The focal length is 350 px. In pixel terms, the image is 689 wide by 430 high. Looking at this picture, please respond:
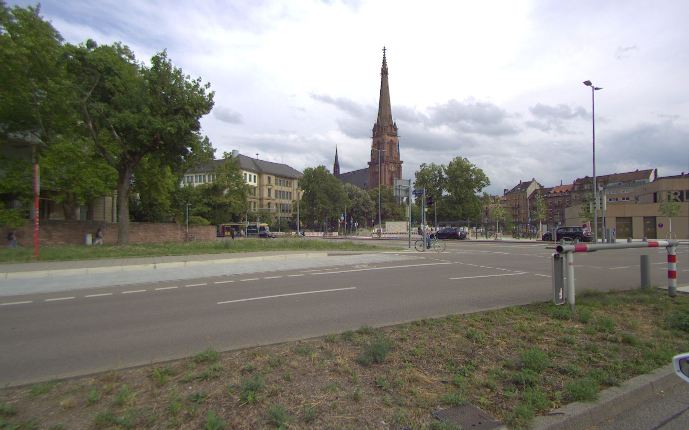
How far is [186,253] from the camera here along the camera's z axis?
1593cm

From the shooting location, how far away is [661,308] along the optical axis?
5.88m

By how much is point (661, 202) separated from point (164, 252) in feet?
165

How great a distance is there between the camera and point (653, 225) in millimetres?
46131

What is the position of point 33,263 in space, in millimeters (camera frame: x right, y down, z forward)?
(-11204, 1581, 12619)

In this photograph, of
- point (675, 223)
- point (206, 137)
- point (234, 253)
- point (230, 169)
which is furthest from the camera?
point (230, 169)

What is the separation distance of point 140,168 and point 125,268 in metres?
25.3

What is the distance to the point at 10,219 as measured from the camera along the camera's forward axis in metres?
26.1

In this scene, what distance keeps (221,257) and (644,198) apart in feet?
194

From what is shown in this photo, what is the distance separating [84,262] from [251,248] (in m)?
6.70

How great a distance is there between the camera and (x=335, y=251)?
16.6 meters

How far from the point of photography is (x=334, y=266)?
12228mm

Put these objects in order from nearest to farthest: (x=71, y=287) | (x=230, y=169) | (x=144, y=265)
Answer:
1. (x=71, y=287)
2. (x=144, y=265)
3. (x=230, y=169)

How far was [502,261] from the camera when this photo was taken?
13.5 metres

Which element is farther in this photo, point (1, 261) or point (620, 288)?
point (1, 261)

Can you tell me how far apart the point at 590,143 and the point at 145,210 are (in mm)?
75264

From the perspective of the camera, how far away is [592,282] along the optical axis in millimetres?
5851

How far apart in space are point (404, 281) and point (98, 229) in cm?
3521

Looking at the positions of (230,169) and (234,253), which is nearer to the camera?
(234,253)

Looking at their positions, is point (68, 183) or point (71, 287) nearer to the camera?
point (71, 287)

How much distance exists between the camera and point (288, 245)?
20.6 meters

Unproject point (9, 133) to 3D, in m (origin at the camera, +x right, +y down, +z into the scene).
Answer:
(-36.26, -8.66, 37.94)

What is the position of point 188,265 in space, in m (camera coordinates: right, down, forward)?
(-5.95, 1.72, 13.26)
